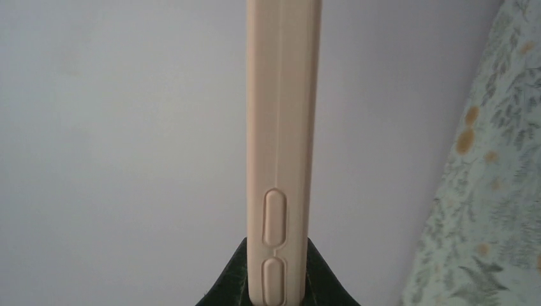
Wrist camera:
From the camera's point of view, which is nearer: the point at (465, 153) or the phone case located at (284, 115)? phone case located at (284, 115)
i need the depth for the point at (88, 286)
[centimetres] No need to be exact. 58
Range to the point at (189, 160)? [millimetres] 511
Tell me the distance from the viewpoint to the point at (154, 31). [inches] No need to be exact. 19
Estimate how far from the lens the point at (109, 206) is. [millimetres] 546
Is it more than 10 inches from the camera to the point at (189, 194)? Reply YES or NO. YES.
